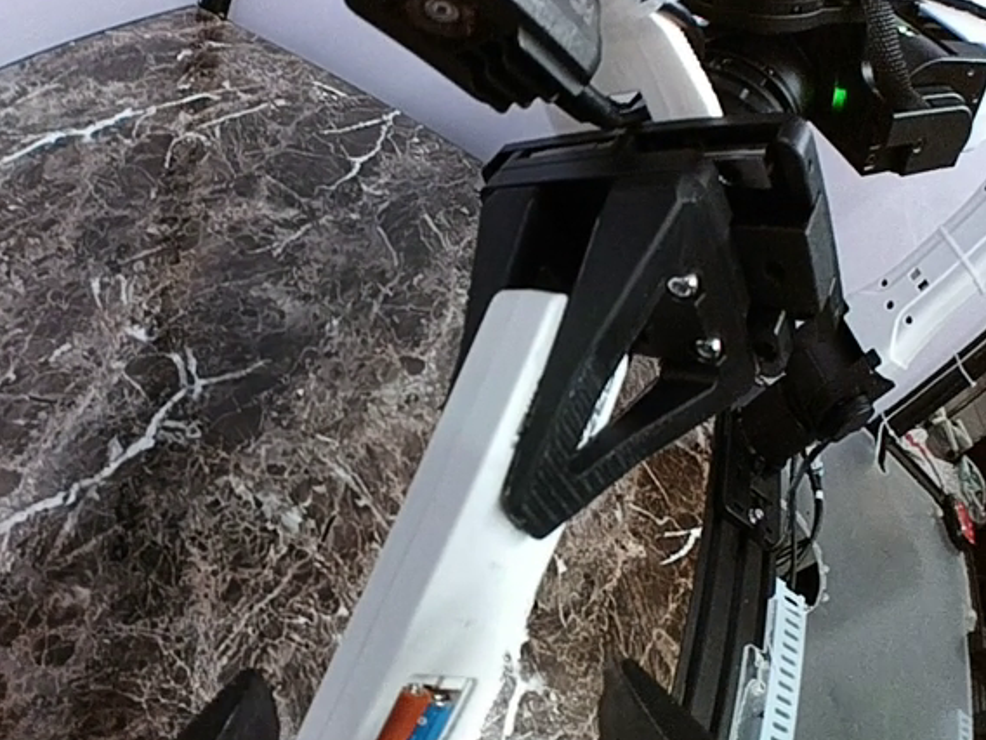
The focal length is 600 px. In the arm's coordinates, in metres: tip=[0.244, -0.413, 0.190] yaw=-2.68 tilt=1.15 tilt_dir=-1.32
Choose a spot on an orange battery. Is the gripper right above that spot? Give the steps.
Orange battery: at (412, 706)
Where the gripper would land: (388, 712)
Offset right in the image ~ 0.006 m
Offset up in the image ~ 0.001 m
Image right, in the arm's axes = (cos(yaw), sin(yaw)) = (cos(-2.68), sin(-2.68)) = (-0.895, -0.445)
Image up, in the arm's axes = (-sin(yaw), cos(yaw)) = (0.445, -0.895)
Move = offset right * image right + offset up * image up = 0.006 * (-0.895, -0.445) + 0.001 * (0.445, -0.895) = (-0.005, -0.004) m
New position = tip + move = (0.244, -0.413) + (-0.005, -0.004) = (0.239, -0.417) m
Length of the move = sqrt((-0.005)**2 + (-0.004)**2) = 0.006 m
Lined up (within 0.02 m)? 0.006 < 0.02, so yes
